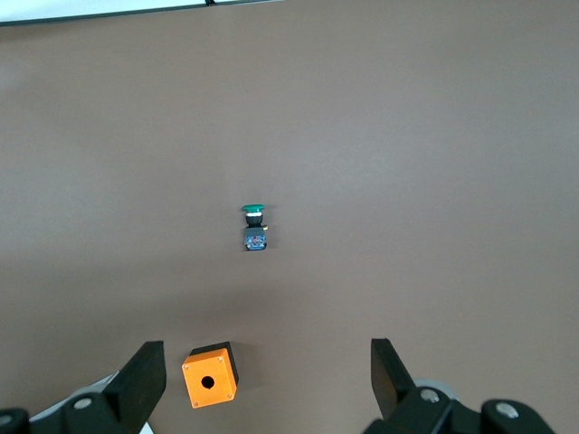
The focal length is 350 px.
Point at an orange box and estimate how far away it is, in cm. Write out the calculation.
Pixel: (210, 372)
Edge pixels: (203, 347), (217, 403)
Apparent span = sqrt((217 - 203)^2 + (403 - 347)^2) = 58 px
True span ≈ 9.5 cm
Depth = focal length * true span / apparent span = 350 * 9.5 / 58 = 57.3 cm
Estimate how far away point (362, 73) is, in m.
0.616
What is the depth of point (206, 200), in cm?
63.1
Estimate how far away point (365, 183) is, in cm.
62.7
